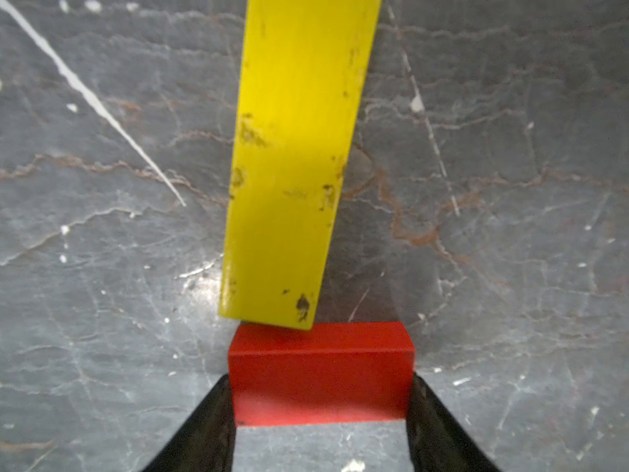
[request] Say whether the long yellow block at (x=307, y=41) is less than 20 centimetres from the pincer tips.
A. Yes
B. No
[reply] A
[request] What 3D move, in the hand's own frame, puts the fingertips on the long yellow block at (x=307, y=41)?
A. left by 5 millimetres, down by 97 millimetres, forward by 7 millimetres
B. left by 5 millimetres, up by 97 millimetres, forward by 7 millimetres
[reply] B
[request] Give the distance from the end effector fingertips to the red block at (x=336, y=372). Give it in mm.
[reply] 15 millimetres
